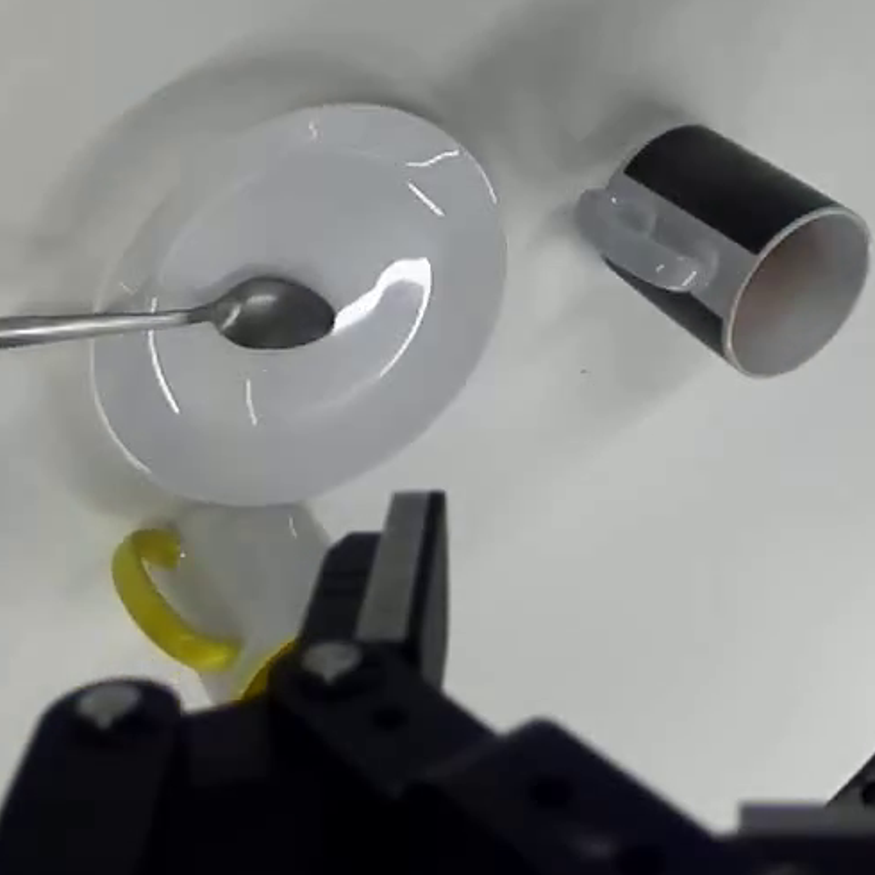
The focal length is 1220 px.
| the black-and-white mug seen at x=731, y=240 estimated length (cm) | 12.8 |
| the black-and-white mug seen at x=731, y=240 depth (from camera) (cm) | 53.0 |
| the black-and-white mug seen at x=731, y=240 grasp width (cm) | 8.2 |
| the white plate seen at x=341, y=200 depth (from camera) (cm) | 49.9 |
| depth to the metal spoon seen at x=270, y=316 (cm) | 50.3 |
